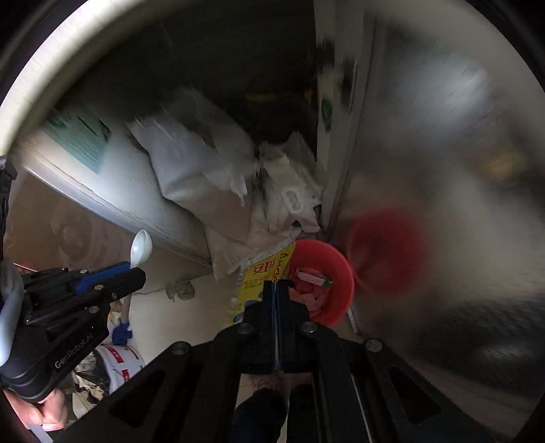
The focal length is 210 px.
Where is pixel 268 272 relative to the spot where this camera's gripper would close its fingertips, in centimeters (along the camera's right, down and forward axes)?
(-0.6, -0.6, 2.4)

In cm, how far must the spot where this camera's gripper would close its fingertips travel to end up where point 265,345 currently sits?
5.6

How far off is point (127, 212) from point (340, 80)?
0.353 m

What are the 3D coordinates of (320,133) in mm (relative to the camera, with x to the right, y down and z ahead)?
(81, -171, 327)

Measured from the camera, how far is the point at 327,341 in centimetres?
6.9

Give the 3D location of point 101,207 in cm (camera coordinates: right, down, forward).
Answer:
(-24.8, -3.5, 22.0)

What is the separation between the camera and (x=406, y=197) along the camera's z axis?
158 millimetres

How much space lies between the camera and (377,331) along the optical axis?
1.154 ft

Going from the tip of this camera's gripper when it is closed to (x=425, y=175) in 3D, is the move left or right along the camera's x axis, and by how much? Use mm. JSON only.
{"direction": "right", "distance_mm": 110}

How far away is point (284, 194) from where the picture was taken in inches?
19.62

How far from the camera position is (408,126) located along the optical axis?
0.112 metres

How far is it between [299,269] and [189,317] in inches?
18.57

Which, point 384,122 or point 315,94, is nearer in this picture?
point 384,122

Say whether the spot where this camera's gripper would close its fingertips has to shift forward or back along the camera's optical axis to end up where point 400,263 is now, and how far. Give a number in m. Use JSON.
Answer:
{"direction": "forward", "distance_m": 0.079}

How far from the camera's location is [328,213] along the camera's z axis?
42.6 centimetres

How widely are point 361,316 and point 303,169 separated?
380mm

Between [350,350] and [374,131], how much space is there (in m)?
0.180

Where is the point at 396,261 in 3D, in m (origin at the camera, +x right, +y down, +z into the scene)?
(0.148, 0.036, 0.218)

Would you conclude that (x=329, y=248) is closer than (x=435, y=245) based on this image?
No

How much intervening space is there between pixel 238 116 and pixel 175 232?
287mm

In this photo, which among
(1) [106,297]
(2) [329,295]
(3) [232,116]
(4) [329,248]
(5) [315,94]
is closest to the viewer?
(1) [106,297]

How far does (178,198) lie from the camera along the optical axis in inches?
14.70

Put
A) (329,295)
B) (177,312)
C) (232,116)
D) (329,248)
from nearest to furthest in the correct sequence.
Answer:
(232,116), (329,248), (329,295), (177,312)

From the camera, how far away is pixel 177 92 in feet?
0.867

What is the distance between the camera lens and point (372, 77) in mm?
117

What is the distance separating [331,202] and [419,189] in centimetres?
24.3

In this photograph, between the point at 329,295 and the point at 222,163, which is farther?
the point at 329,295
